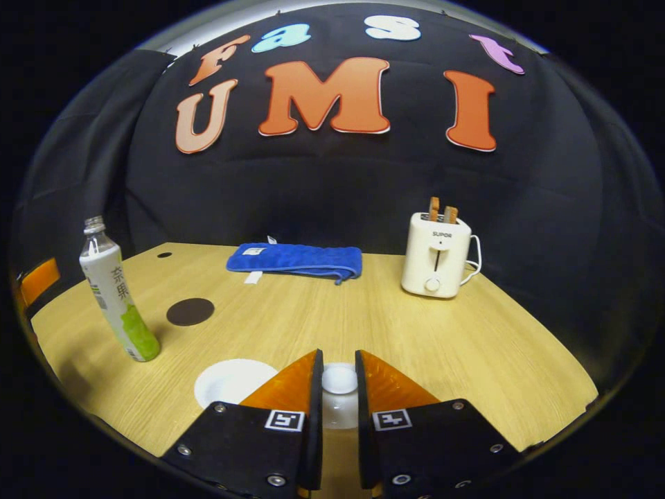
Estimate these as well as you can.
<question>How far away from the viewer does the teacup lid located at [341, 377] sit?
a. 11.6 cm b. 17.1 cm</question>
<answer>a.</answer>
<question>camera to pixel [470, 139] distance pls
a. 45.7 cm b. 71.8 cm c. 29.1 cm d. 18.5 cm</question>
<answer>a.</answer>
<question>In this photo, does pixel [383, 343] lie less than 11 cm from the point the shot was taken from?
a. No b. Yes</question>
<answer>a.</answer>
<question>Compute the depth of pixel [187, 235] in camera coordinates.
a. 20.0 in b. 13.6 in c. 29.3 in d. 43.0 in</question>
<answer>c.</answer>
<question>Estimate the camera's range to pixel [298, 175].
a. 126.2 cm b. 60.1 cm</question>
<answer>b.</answer>
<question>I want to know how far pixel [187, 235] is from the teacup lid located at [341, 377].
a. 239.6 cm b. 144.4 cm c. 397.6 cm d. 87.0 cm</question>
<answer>d.</answer>
